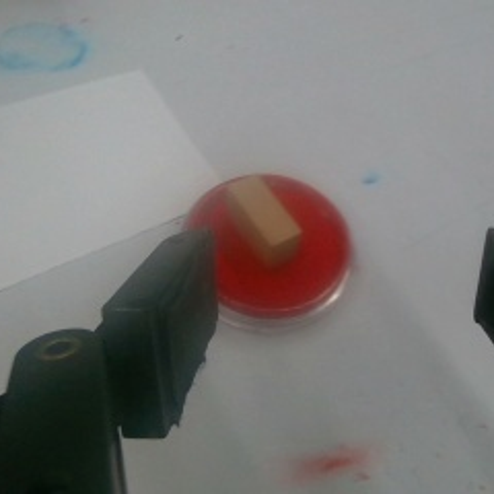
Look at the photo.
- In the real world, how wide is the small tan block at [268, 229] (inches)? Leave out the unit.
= 0.8
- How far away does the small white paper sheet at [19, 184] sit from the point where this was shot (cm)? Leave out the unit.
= 21.0
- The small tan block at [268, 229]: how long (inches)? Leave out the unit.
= 1.6
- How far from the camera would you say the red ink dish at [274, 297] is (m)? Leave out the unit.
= 0.190
